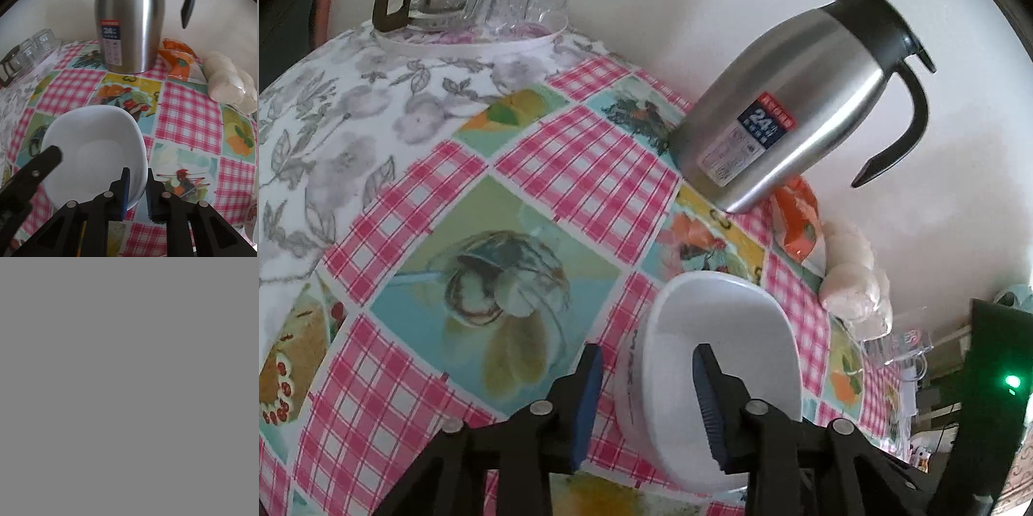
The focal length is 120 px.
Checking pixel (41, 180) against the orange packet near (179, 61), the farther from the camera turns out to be the orange packet near (179, 61).
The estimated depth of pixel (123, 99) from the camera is 0.203 metres.
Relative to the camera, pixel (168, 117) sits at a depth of 0.186 metres.
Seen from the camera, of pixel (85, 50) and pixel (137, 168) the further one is pixel (85, 50).
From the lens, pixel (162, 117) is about 0.187 metres away.
